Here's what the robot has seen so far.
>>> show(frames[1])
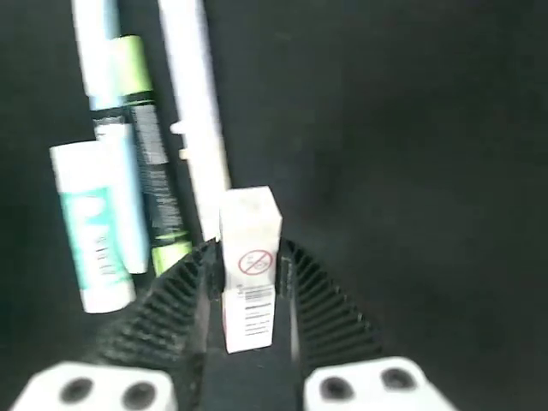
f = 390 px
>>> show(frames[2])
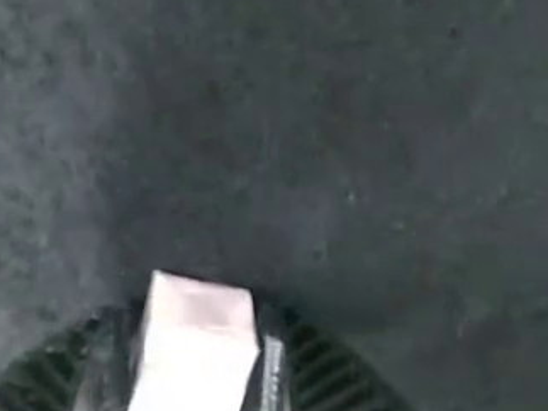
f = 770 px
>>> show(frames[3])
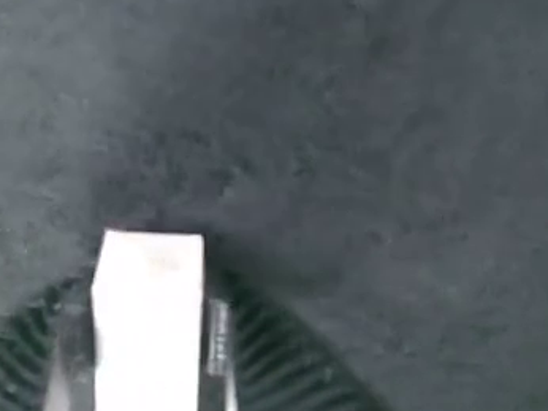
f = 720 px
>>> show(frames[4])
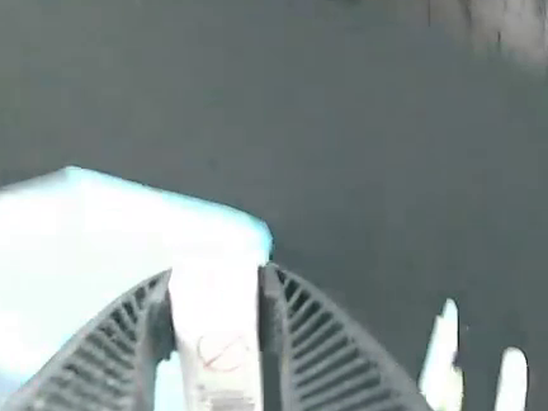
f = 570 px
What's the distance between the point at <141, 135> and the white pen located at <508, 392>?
25.9 cm
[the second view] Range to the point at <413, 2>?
9.8 cm
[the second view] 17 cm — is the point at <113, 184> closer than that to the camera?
yes
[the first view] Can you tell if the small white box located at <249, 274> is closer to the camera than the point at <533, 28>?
yes
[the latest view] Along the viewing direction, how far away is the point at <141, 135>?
36.6 cm
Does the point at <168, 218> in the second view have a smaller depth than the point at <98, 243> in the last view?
yes
